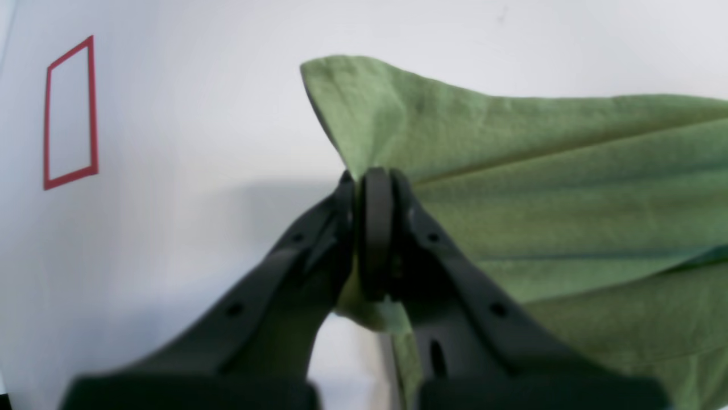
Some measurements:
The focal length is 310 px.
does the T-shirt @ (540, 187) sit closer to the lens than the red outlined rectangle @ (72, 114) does Yes
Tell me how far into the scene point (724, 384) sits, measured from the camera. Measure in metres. 0.147
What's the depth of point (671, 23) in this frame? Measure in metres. 0.181
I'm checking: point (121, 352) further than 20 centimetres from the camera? Yes
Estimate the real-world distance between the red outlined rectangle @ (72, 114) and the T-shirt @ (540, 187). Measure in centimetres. 48.5
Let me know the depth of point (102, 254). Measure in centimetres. 31.3
